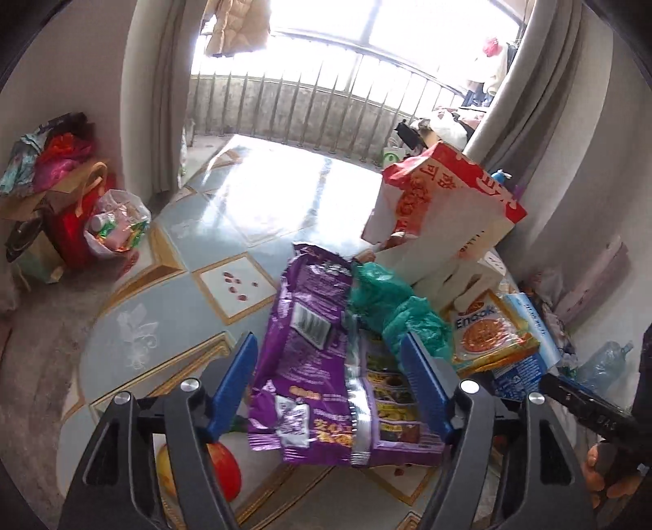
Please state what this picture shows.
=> The picture shows black gripper arms with blue tips reaching over a tiled surface cluttered with food packaging and bags.
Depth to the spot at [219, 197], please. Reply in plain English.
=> Its depth is about 30.2 cm.
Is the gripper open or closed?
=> It is open.
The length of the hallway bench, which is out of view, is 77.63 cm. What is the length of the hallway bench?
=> 77.63 cm
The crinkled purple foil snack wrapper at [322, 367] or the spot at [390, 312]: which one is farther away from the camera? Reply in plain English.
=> the spot at [390, 312]
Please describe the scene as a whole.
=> A tiled surface with a decorative pattern holds purple packages, a green plastic bag, a red and white paper bag and other packaging. Bags filled with various items stand to the left, and a bright window with a metal railing and grey curtains is in the background. Black gripper arms with blue tips extend into view from the bottom.
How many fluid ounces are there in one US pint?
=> 16 US fluid ounces
